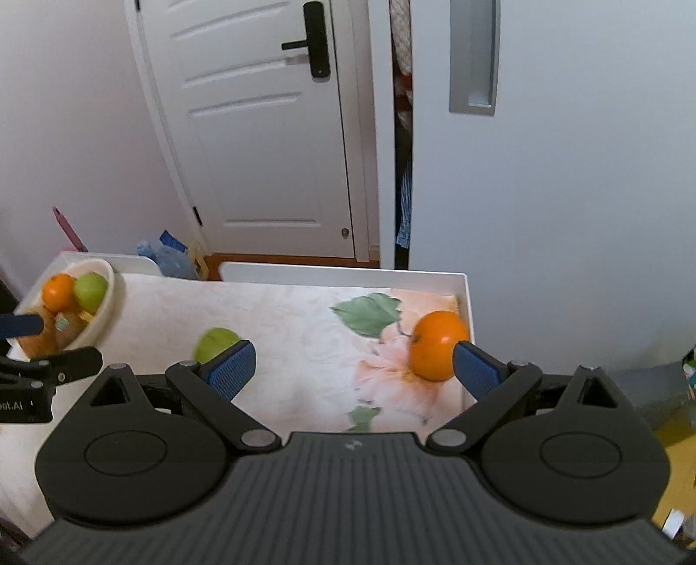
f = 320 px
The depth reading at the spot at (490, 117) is 266 millimeters.
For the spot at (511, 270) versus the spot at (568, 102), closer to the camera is the spot at (568, 102).
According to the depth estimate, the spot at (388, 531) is 35 millimeters from the camera.
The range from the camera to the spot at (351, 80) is 938 millimeters.
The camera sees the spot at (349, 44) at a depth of 849 millimeters.
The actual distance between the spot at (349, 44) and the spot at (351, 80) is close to 128 millimeters.
